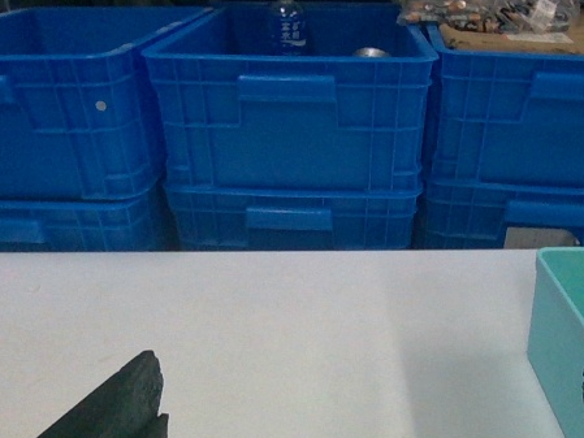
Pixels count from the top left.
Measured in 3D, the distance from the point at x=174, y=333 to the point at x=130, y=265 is 13 cm.
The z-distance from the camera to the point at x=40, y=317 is 52 cm.
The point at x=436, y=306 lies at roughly 51 cm from the camera.
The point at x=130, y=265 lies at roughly 59 cm from the camera.
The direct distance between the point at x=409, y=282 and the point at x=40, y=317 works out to 37 cm.
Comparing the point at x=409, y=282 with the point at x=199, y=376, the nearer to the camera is the point at x=199, y=376.
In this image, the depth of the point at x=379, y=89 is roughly 56 cm.
